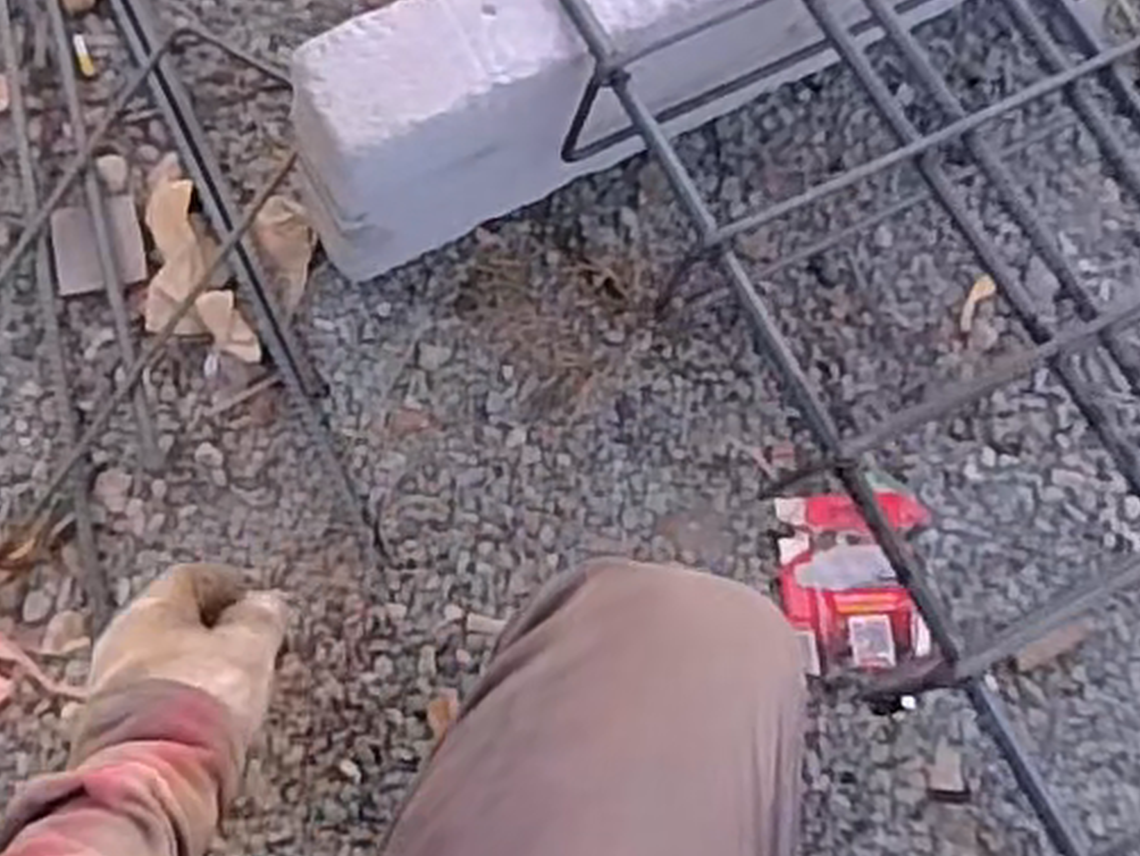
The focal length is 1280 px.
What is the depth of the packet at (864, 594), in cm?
77.6
